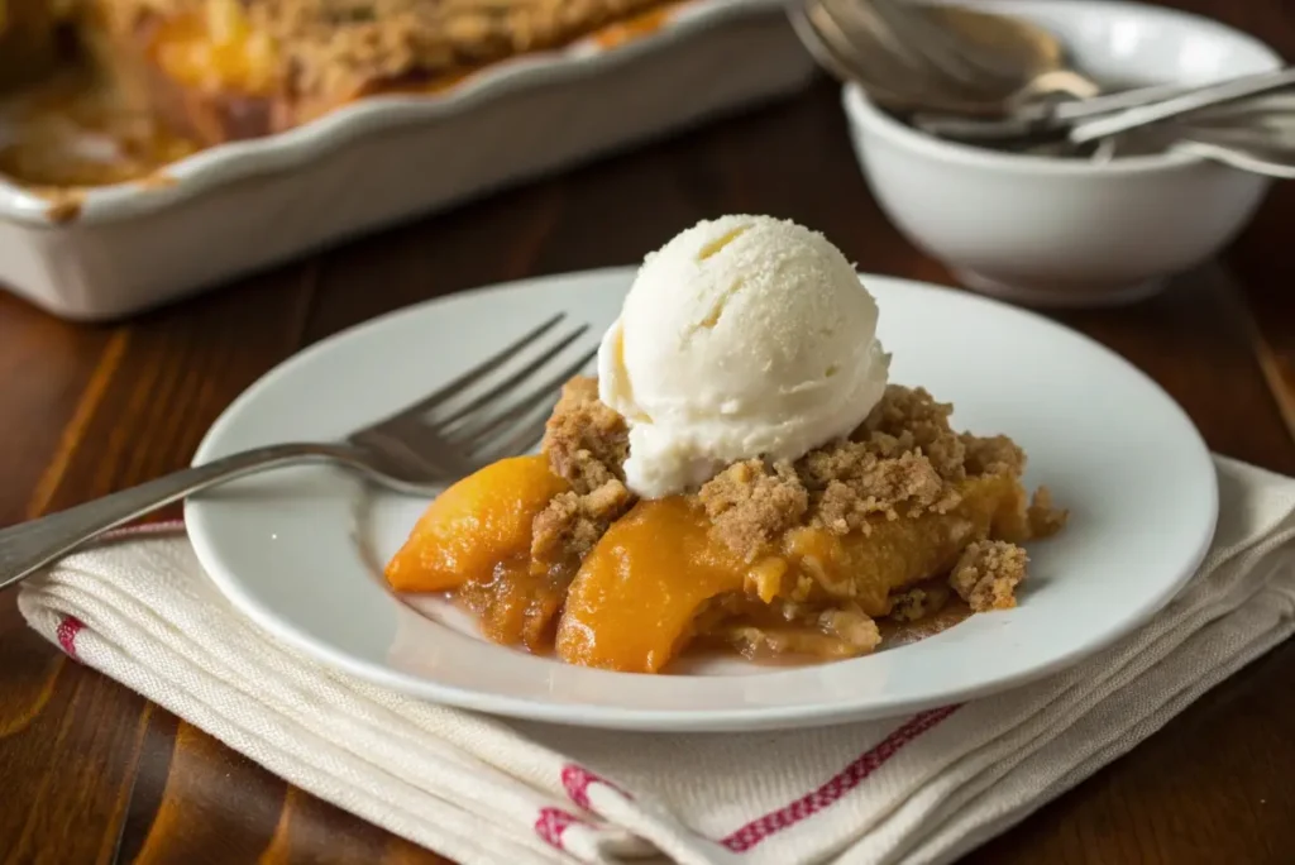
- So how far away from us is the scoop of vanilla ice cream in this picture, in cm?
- Approx. 47.7 cm.
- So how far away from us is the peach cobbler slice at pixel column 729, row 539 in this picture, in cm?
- Approx. 46.3 cm.
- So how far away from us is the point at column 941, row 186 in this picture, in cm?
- Approx. 63.3 cm.
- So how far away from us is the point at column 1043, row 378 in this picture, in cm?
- Approx. 54.3 cm.
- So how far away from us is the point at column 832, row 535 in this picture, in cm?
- Approx. 46.3 cm.
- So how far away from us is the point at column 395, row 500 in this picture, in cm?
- Approx. 52.3 cm.
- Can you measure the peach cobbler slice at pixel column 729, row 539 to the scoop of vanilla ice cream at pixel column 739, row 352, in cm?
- Approx. 4.1 cm.
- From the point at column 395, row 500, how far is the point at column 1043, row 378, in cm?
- Approx. 15.6 cm.
